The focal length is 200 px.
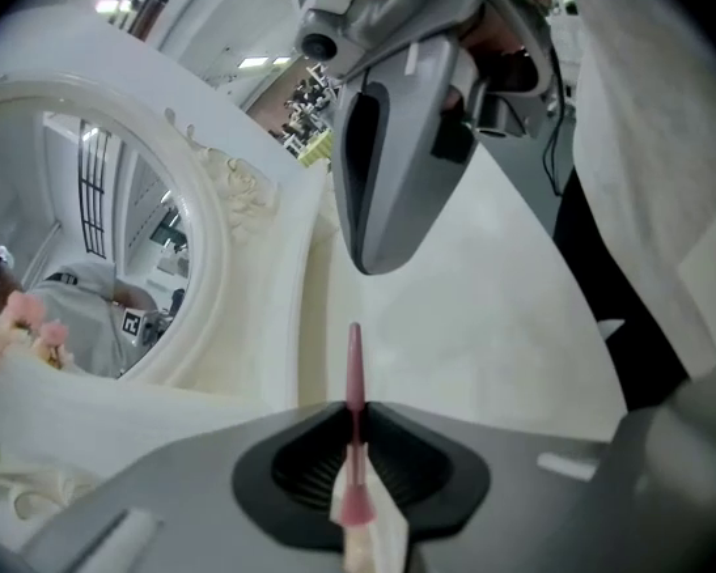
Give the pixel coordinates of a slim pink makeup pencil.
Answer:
(355, 368)

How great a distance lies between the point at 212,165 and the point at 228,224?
0.454ft

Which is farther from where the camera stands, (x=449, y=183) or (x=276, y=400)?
(x=276, y=400)

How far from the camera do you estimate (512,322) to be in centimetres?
16.3

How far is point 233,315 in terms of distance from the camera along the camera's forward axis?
0.258 meters

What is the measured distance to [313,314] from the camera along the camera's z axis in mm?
331

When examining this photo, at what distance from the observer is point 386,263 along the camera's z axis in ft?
0.307

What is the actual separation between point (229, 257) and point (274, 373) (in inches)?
7.87

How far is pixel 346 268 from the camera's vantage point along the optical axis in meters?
0.336

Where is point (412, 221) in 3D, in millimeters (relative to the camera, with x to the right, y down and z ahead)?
(22, -26, 77)

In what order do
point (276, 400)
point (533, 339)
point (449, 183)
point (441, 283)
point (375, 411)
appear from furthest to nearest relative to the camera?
point (441, 283) > point (276, 400) > point (533, 339) > point (375, 411) > point (449, 183)

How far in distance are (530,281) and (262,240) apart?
0.416 metres

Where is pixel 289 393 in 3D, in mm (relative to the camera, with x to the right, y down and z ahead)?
(-68, 106, 173)

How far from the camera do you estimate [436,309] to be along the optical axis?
21.7cm

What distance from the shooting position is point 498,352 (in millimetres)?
161

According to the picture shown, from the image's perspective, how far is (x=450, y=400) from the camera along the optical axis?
6.56 inches

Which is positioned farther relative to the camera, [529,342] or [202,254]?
[202,254]

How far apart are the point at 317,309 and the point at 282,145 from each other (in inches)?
25.42
